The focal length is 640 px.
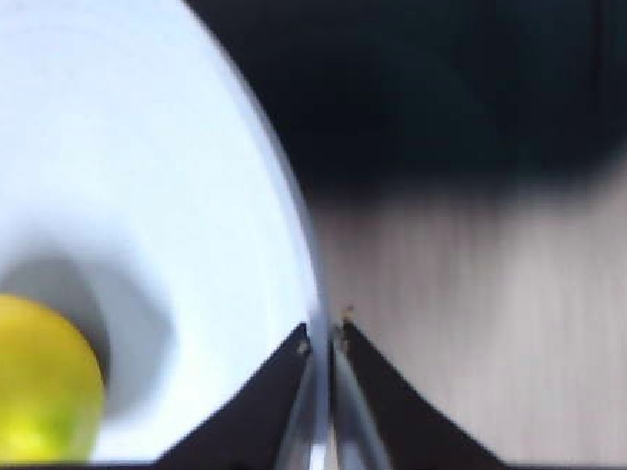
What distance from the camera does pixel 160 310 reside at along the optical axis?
17.4 cm

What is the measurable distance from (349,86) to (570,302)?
3.67 inches

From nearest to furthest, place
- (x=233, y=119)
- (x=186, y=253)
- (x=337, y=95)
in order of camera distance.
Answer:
(x=233, y=119)
(x=186, y=253)
(x=337, y=95)

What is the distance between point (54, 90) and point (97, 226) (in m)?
0.04

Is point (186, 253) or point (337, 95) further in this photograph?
point (337, 95)

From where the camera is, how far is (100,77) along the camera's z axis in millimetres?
159

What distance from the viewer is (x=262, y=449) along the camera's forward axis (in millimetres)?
83

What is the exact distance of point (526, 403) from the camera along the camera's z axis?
193 millimetres

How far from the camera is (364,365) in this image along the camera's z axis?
109 millimetres

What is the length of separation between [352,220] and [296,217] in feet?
0.33

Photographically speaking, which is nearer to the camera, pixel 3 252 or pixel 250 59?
pixel 3 252

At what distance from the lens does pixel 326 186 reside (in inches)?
8.33

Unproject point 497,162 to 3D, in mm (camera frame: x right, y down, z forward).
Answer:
(53, -21, 184)

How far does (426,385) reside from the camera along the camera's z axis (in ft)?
0.68

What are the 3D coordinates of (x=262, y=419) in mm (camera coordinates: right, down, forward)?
(-7, 26, 91)

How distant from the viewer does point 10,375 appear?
169 millimetres

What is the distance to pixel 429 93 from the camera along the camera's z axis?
0.19m

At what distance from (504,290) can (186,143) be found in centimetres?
10.3

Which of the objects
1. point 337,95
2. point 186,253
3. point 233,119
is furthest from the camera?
point 337,95

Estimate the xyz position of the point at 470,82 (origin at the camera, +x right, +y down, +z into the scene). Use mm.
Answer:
(46, -44, 185)

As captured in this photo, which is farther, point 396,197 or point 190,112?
point 396,197

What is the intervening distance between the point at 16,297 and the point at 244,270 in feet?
0.27

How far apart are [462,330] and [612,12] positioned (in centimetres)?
9.9
